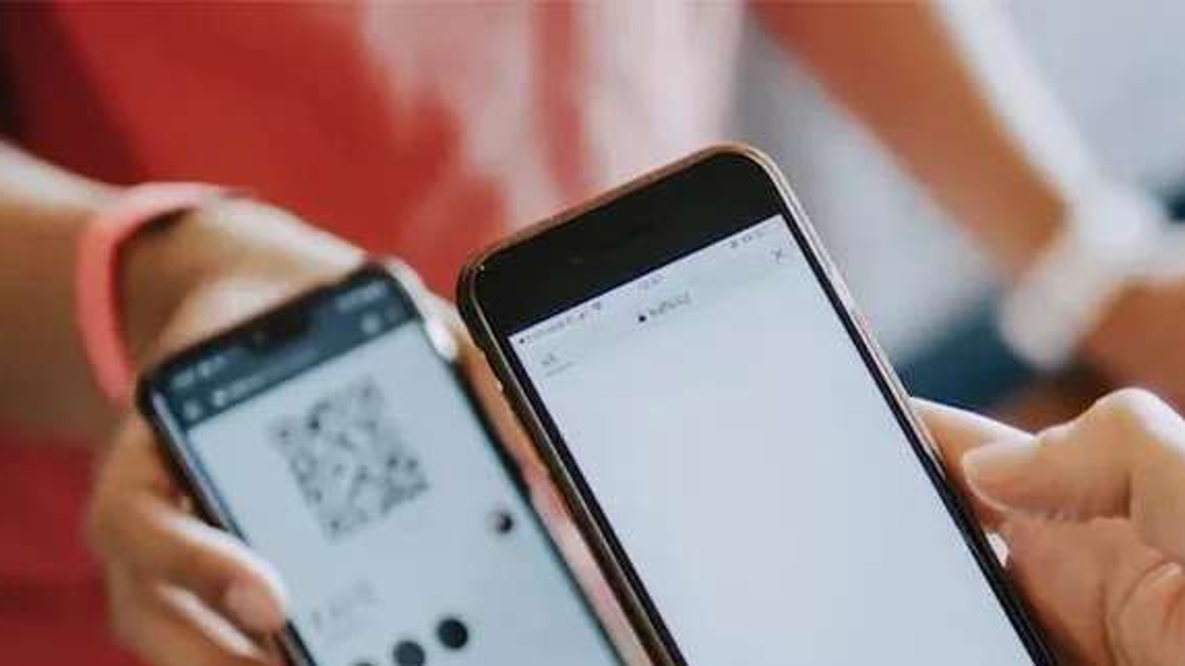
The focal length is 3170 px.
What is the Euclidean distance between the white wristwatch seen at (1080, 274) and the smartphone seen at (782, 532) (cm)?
24.3 centimetres.
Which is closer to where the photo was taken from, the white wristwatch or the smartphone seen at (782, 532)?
The smartphone.
